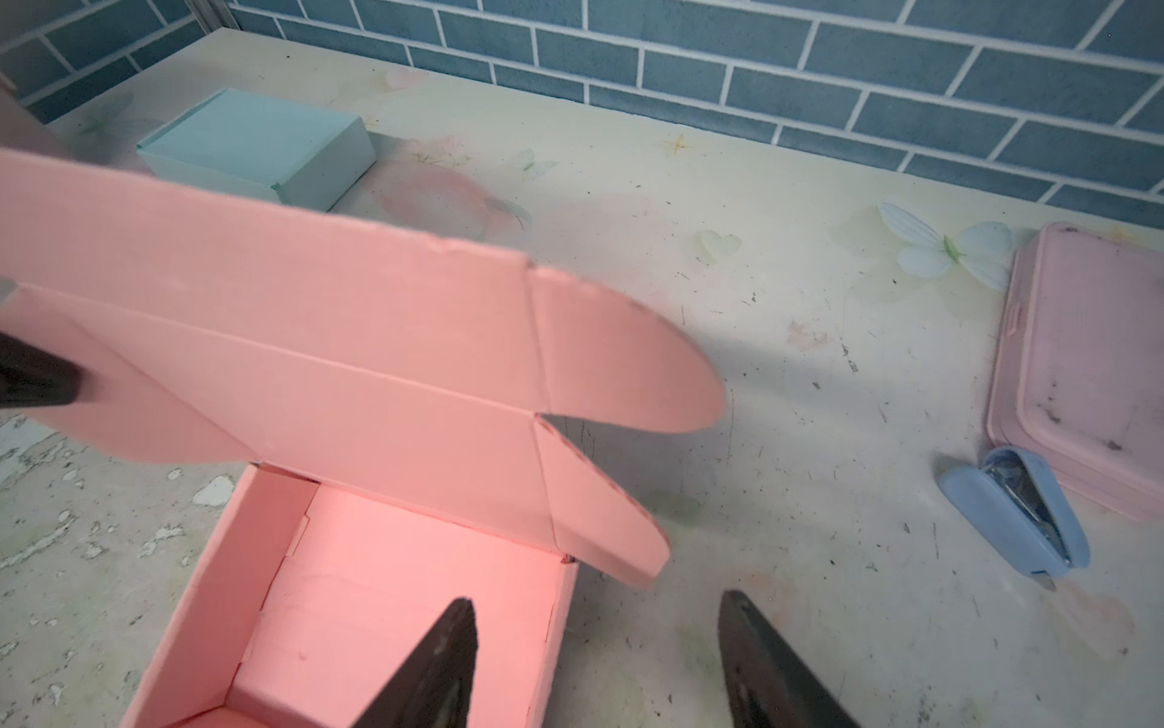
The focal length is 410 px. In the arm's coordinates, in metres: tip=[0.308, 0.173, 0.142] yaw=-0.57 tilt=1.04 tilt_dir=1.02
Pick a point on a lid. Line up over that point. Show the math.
Lid: pixel (361, 352)
Going straight down, the gripper lands at: (595, 643)
Error right in the picture ≈ -0.044 m
Error up in the picture ≈ 0.041 m
Picture right, in the arm's axes = (cos(yaw), sin(yaw)) = (cos(-0.57), sin(-0.57)) = (0.842, -0.540)
Picture up, in the arm's axes = (-sin(yaw), cos(yaw)) = (0.540, 0.842)
Move = error right × picture right + error up × picture up = -0.044 × (0.842, -0.540) + 0.041 × (0.540, 0.842) = (-0.015, 0.058) m
New position = tip + move = (0.308, 0.173) + (-0.015, 0.058) = (0.293, 0.231) m
Distance to move = √((-0.015)² + 0.058²) = 0.060 m
Lined up already (within 0.02 m)? 0.060 ≥ 0.02, so no
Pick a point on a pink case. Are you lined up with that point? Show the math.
Pink case: pixel (1077, 390)
Going straight down, the gripper lands at: (595, 643)
Error right in the picture ≈ 0.285 m
Error up in the picture ≈ 0.117 m
Picture right, in the arm's axes = (cos(yaw), sin(yaw)) = (cos(-0.57), sin(-0.57)) = (0.842, -0.540)
Picture up, in the arm's axes = (-sin(yaw), cos(yaw)) = (0.540, 0.842)
Move = error right × picture right + error up × picture up = 0.285 × (0.842, -0.540) + 0.117 × (0.540, 0.842) = (0.303, -0.055) m
New position = tip + move = (0.308, 0.173) + (0.303, -0.055) = (0.611, 0.118) m
Distance to move = √(0.303² + (-0.055)²) = 0.308 m
Lined up (within 0.02 m)? 0.308 ≥ 0.02, so no
